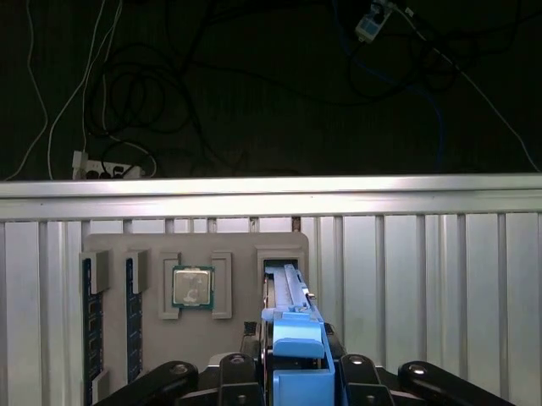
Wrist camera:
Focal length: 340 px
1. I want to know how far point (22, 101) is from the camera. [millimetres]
1159mm
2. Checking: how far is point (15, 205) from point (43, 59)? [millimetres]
1137mm
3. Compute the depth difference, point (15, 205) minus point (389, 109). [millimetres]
-860mm
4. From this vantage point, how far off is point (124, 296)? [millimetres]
282mm
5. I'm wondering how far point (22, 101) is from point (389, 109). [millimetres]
1287mm
